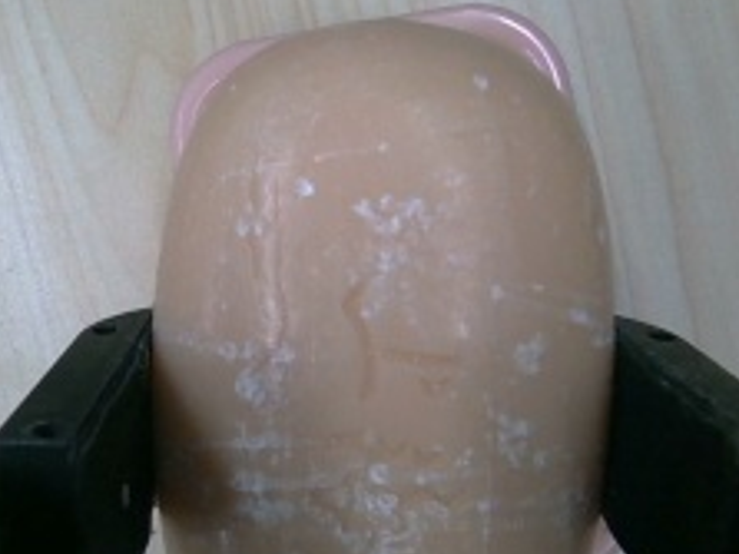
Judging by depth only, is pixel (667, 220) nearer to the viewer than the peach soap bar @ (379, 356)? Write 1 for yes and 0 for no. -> 0
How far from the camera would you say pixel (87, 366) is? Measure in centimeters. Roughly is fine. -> I'd say 7 centimeters.
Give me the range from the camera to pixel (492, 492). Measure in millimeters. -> Its depth is about 72 millimeters.
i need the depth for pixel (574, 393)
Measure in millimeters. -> Around 77 millimeters.
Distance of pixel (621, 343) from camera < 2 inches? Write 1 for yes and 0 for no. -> 0
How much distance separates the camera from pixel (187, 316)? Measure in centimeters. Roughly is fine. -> About 7 centimeters.
